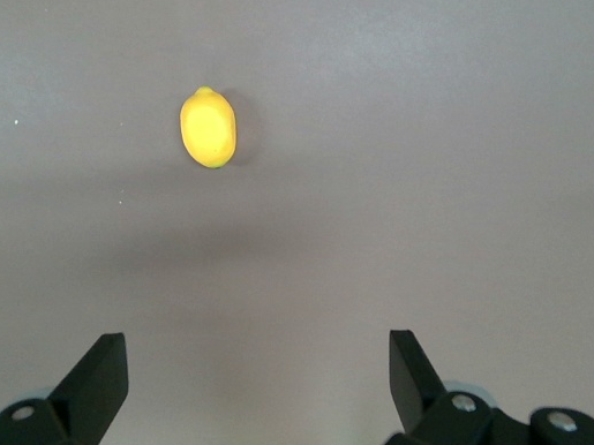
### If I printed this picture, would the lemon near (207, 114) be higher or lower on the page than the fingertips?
The lemon near (207, 114) is higher in the picture.

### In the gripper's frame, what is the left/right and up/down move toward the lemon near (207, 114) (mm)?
Move the gripper 73 mm left and 89 mm up.

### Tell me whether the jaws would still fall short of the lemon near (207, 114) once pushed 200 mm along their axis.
yes

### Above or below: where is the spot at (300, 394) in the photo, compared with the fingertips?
In the photo, the spot at (300, 394) is below the fingertips.

